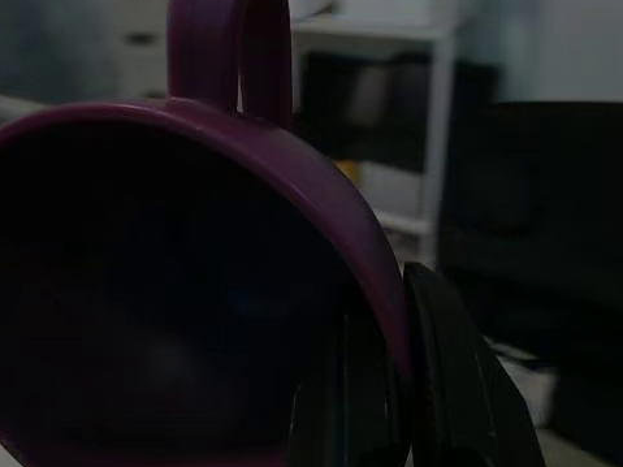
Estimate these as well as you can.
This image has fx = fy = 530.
The point at column 193, row 372 from the maroon cup seen at column 150, row 324, distance (millimetres)? Number only.
17
how far between the point at column 475, row 418 and the point at column 614, row 117
Measure in millimetres. Number only.
945
Find the difference in distance from the camera, the point at column 193, row 372 versus the point at column 347, row 390. Measure in millimetres. Number only.
68
Which of the point at column 614, row 117 and the maroon cup seen at column 150, row 324 is at the front, depth-wise?
maroon cup seen at column 150, row 324
Estimate the camera's range to the point at column 475, row 418. Measure in millimetres. Number only.
68
The point at column 454, row 333 to the point at column 258, row 320, how far (millimetres)? Number only.
77
